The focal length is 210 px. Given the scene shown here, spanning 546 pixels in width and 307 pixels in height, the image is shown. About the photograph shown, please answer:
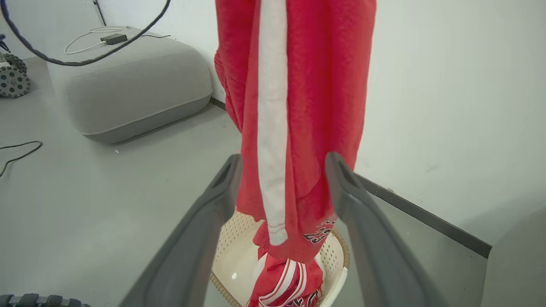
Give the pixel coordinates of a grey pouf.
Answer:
(128, 98)

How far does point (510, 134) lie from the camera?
0.349 metres
